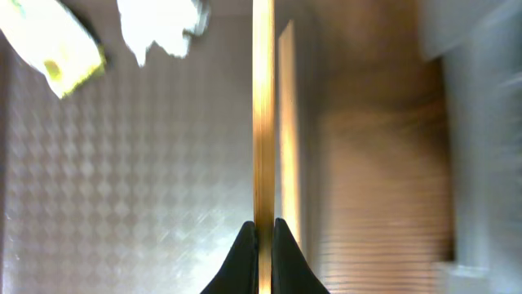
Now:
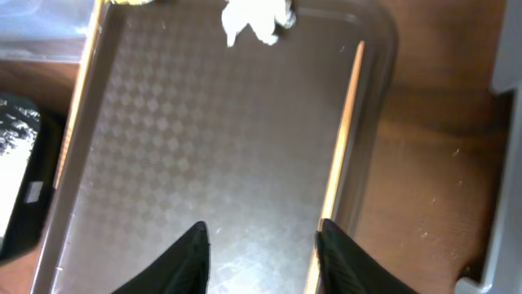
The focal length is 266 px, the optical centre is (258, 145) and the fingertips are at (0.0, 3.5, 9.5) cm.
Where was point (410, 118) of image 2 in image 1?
[353, 103]
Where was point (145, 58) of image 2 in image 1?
[48, 97]
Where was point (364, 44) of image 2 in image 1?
[293, 25]
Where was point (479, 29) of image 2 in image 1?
out of view
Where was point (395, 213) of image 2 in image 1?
[362, 207]
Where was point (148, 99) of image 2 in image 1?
[63, 143]
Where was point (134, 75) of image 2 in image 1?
[40, 120]
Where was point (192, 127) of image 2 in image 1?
[121, 165]
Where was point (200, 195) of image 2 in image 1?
[148, 239]
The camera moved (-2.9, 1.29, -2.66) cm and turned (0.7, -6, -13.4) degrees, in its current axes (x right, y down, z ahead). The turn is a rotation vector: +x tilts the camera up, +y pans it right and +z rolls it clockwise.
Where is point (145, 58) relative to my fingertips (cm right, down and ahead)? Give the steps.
In image 1: (48, 97)
Lens distortion: small
With the camera's turn undone = (48, 97) rotated by (-0.7, 6, 13.4) degrees = (105, 63)
Shift in x = 105 - 145 = -40 px
Pixels from centre = 105 - 258 = -153 px
Depth = (focal length · move right - pixels from centre · move ahead) / shift = (266 · (-2.9) - (-153) · (-2.66)) / (-40) = (-771.4 - 406.98) / (-40) = -1178.38 / (-40) = 29.5 cm
Right of the camera ≈ -12.7 cm
Down from the camera ≈ -9.8 cm
From the fingertips = (right, down, depth) - fingertips = (-12.7, -9.8, 29.5) - (0.0, 3.5, 9.5) = (-12.7, -13.3, 20.0) cm
Would closing now pinch that exact spot? no
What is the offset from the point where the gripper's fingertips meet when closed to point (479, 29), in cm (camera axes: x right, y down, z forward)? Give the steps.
In image 1: out of view, so can't triangulate
Depth ≈ 22.3 cm
Right of the camera ≈ 18.8 cm
Down from the camera ≈ -9.9 cm
From the fingertips = (right, down, depth) - fingertips = (18.8, -9.9, 22.3) - (0.0, 3.5, 9.5) = (18.8, -13.4, 12.8) cm
Would closing now pinch that exact spot? no
